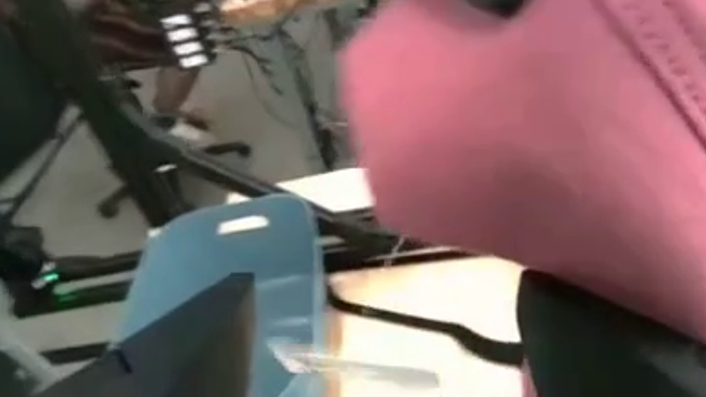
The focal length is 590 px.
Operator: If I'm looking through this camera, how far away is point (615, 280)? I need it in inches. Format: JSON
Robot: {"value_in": 3.2}
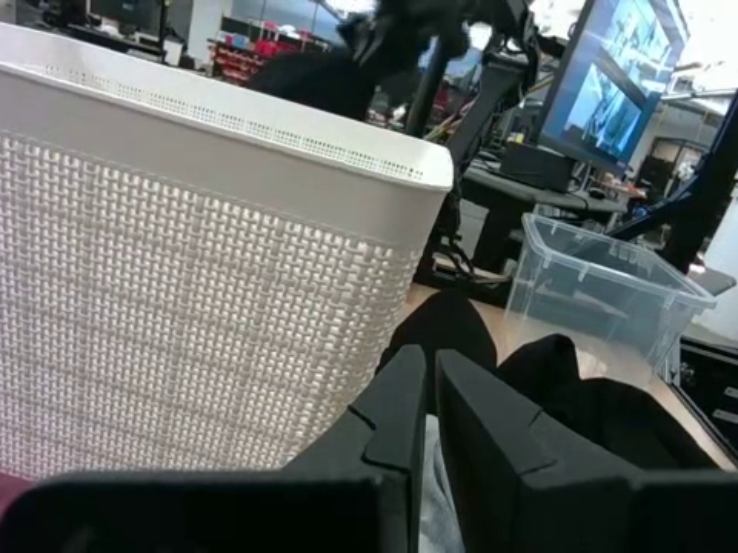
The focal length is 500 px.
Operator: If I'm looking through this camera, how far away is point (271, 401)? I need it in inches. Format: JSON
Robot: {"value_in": 8.3}
